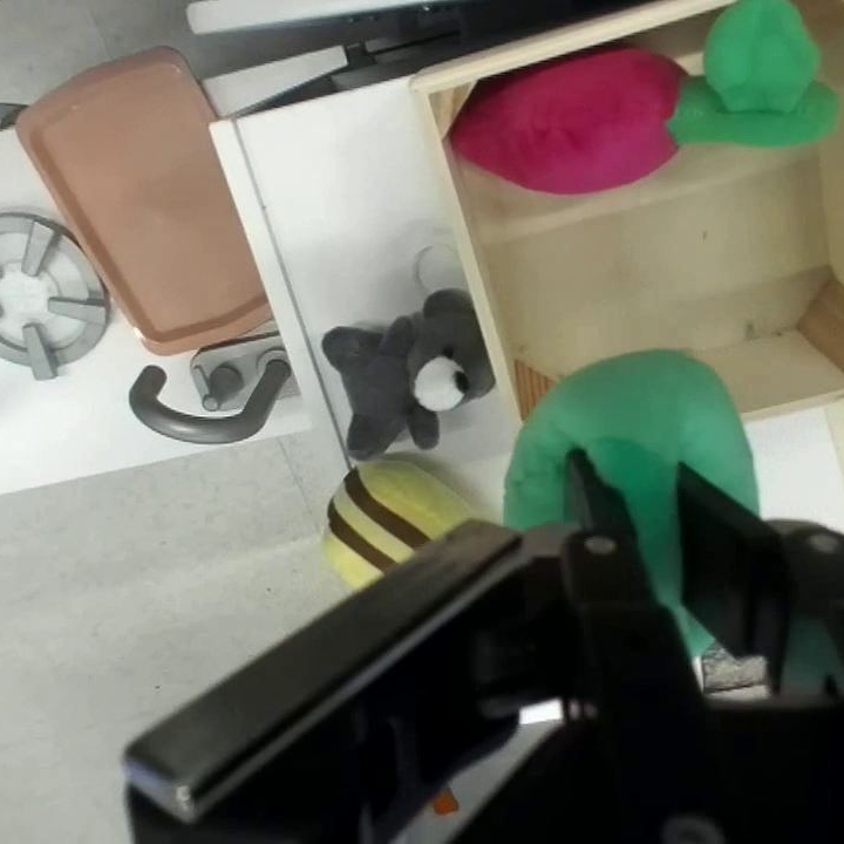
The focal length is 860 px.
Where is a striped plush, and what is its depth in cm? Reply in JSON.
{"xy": [383, 515], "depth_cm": 31.8}
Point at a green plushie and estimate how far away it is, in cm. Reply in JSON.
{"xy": [630, 403], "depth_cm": 17.0}
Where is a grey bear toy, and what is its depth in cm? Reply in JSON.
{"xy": [407, 376], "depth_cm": 31.7}
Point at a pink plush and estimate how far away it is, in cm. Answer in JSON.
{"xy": [572, 123], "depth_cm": 25.9}
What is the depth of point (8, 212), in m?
0.702
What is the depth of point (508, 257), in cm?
33.0
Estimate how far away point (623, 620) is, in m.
0.101
